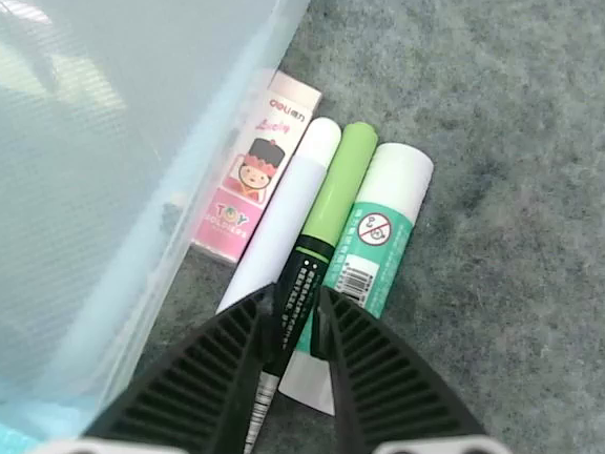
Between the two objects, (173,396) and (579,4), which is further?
(579,4)

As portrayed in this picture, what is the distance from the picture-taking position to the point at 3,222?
0.458 feet

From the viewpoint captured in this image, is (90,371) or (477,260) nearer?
(90,371)

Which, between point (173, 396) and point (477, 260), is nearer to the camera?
point (173, 396)

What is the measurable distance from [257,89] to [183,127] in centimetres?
2.7

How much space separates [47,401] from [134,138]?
0.08 m

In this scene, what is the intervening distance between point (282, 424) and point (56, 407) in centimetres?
6.2

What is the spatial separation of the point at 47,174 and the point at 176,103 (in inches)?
1.71

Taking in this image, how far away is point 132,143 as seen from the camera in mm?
149

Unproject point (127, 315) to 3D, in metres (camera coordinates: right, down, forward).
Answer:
(-0.051, 0.026, 0.140)

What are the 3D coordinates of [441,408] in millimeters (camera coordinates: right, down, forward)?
(25, 33, 86)

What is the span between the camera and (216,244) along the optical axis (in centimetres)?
13.8

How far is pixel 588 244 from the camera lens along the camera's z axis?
0.544 feet

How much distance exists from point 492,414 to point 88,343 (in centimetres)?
12.5

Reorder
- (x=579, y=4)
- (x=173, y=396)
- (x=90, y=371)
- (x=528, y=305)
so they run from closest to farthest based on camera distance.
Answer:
(x=173, y=396) → (x=90, y=371) → (x=528, y=305) → (x=579, y=4)

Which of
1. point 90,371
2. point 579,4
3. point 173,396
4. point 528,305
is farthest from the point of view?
point 579,4

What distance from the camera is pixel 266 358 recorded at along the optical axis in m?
0.12

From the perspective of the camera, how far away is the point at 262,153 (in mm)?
144

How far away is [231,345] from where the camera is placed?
0.348 feet

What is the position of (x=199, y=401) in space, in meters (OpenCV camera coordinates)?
(-0.019, 0.033, 0.090)

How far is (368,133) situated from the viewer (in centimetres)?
15.0

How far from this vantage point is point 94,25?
0.502 ft

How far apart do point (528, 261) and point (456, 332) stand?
3.7cm
